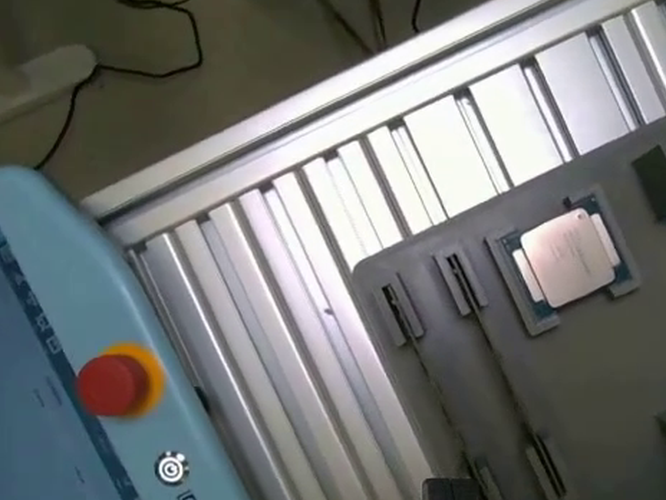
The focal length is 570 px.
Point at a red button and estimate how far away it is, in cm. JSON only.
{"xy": [112, 382], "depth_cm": 26.0}
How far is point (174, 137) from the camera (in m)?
1.17
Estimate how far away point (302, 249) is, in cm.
31.9
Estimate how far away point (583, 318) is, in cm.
30.3
